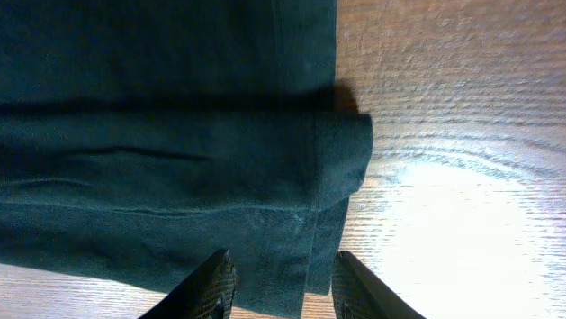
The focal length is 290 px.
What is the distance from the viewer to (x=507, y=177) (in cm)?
12.1

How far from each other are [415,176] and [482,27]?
2.39 inches

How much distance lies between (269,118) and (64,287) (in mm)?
187

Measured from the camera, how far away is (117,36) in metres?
0.12

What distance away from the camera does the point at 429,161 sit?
12.4cm

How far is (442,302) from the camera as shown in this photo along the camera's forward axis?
151 mm

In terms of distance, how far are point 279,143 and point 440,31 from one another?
0.07m

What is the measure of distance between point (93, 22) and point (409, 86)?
0.437 ft

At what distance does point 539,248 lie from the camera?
0.13 m

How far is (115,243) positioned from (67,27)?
0.11 meters

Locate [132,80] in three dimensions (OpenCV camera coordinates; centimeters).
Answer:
(-6.7, -3.5, 12.8)

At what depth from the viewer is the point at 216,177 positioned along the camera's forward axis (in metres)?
0.14

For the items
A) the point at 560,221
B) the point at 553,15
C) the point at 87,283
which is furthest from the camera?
the point at 87,283

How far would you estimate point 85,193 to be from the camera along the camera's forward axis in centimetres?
14.8

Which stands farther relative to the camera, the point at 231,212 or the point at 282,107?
the point at 231,212

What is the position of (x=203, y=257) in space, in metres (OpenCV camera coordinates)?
(-0.043, 0.054, 0.160)

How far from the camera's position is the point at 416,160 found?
124 millimetres

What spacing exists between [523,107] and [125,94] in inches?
6.47

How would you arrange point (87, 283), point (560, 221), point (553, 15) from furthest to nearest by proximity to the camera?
point (87, 283) → point (560, 221) → point (553, 15)

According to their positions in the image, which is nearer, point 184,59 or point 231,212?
point 184,59

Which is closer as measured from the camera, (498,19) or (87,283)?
(498,19)

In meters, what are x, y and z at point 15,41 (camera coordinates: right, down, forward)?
(-0.120, -0.053, 0.129)

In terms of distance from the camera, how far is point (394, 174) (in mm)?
128
